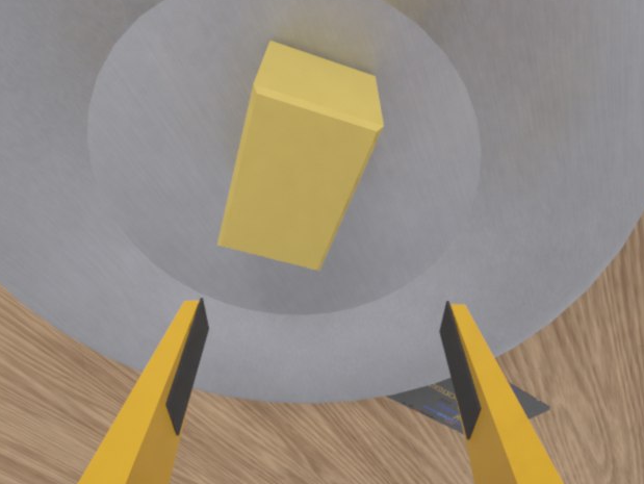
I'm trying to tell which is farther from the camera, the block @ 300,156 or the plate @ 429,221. The plate.
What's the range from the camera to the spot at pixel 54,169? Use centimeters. 16.0 cm.
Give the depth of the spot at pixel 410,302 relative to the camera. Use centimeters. 20.1 cm.
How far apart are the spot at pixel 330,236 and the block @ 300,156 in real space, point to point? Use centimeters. 2.8 cm.
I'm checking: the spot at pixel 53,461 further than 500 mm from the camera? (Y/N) N.
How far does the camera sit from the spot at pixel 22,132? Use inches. 5.9 in.
